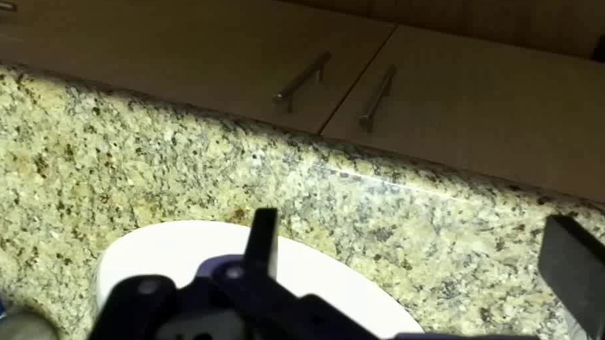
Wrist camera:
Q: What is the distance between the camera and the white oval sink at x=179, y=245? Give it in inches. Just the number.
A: 20.3
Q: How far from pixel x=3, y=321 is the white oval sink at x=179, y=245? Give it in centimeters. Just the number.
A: 26.2
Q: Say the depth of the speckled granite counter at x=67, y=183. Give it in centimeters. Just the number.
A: 50.4
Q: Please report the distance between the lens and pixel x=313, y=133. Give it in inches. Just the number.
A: 17.2
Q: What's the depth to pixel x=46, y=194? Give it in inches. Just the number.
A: 20.4
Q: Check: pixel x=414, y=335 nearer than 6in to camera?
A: yep
